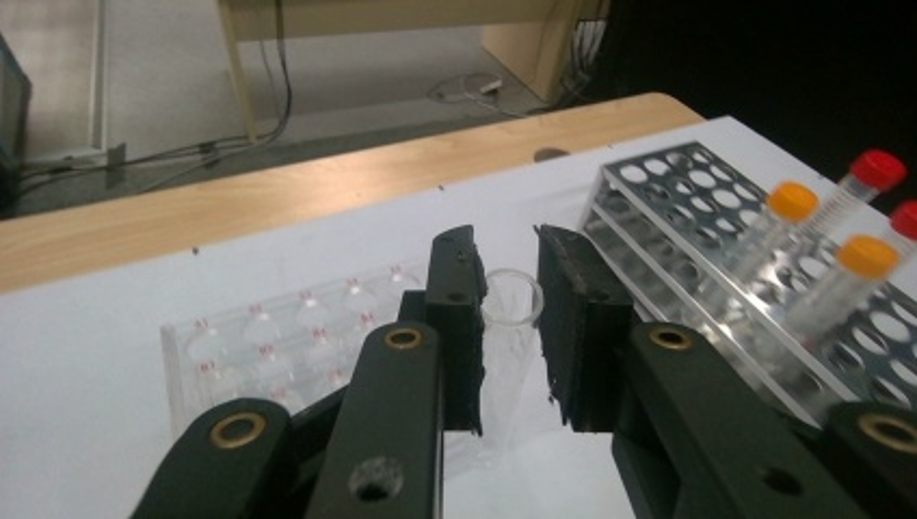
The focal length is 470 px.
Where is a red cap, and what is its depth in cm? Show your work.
Position in the image: (876, 167)
Opposite edges: (862, 154), (892, 184)
Size in pixels = √((892 - 862)² + (184 - 154)²) = 42 px
Real size ≈ 2.2 cm
Depth = focal length × real size / size in pixels = 470 × 2.2 / 42 = 24.6 cm
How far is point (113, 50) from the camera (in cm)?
190.2
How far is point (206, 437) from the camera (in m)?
0.058
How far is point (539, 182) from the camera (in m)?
0.436
